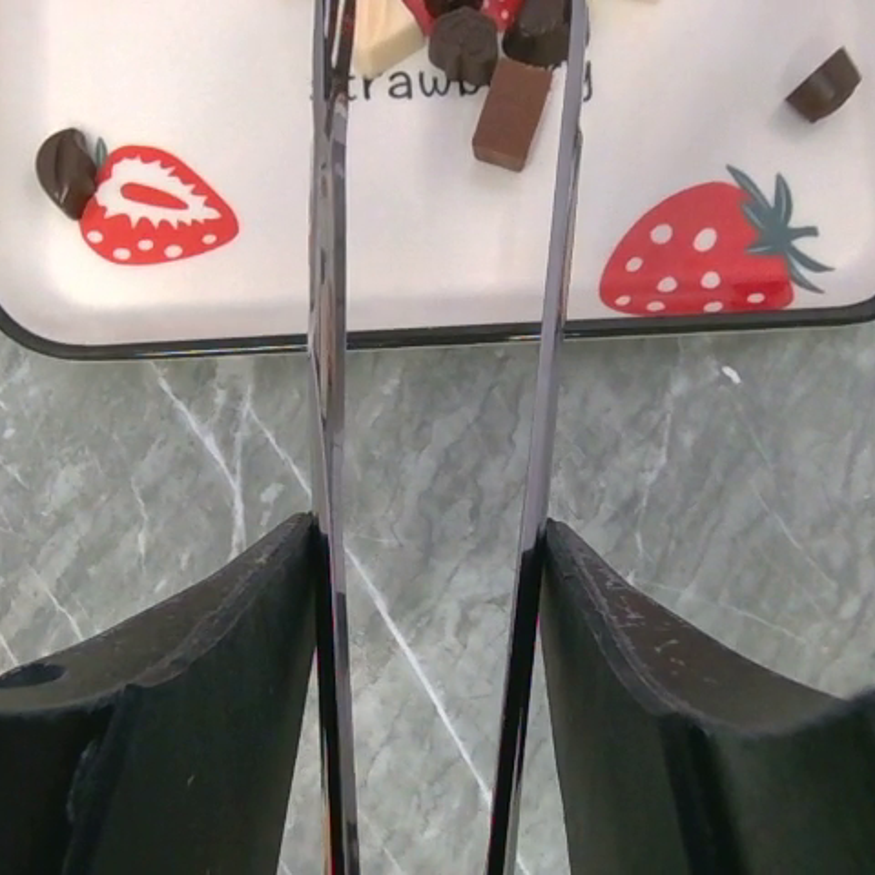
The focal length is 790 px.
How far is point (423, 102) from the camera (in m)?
0.30
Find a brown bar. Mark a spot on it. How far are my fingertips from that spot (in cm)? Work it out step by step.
Where the fingertips would meet: pixel (432, 535), depth ≈ 14.9 cm
Brown bar: pixel (511, 113), depth ≈ 28.3 cm
Ahead = object depth − fingertip depth = 28.3 − 14.9 = 13.4 cm
Right of the fingertips ≈ 2.3 cm
Down from the fingertips ≈ -13.6 cm
Total distance = √(ahead² + right² + down²) = √(13.4² + 2.3² + (-13.6)²) = 19.2 cm
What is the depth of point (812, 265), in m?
0.29
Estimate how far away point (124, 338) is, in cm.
28.7
